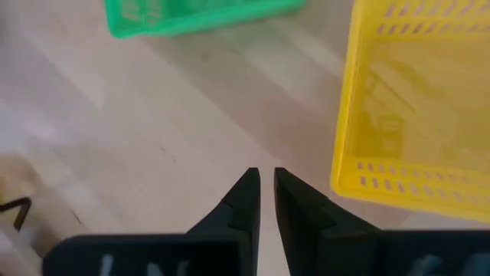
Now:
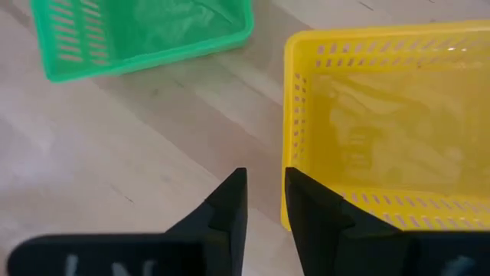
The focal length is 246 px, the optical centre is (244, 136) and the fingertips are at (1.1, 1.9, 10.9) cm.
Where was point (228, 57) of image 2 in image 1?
[281, 21]
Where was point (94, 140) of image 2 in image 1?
[144, 99]
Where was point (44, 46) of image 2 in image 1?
[109, 3]
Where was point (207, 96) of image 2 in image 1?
[258, 62]
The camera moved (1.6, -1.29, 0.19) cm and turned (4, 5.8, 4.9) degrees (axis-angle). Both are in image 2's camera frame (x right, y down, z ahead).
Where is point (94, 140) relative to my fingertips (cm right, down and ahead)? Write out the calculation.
Match in image 1: (144, 99)
Lens distortion: small, but the shift is too small to rely on once the turn is undone
Estimated depth ≈ 22.4 cm
Right of the camera ≈ -13.9 cm
Down from the camera ≈ 0.4 cm
From the fingertips = (right, down, depth) - fingertips = (-13.9, 0.4, 22.4) - (1.1, 1.9, 10.9) = (-15.0, -1.5, 11.5) cm
Between the fingers? no
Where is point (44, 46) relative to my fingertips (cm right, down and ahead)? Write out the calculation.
Match in image 1: (109, 3)
Lens distortion: small
Without the rotation = (109, 3) rotated by (-4, -5.8, -4.9) degrees = (69, 30)
Parallax in x = 69 - 44 = 25 px
Pixels from centre = 69 - 244 = -175 px
Depth = (focal length * move right - pixels from centre * move ahead) / parallax = (246 * 1.6 - (-175) * 0.19) / 25 = (393.6 - (-33.25)) / 25 = 426.85 / 25 = 17.1 cm
Right of the camera ≈ -14.2 cm
Down from the camera ≈ -6.4 cm
From the fingertips = (right, down, depth) - fingertips = (-14.2, -6.4, 17.1) - (1.1, 1.9, 10.9) = (-15.3, -8.3, 6.2) cm
Between the fingers? no
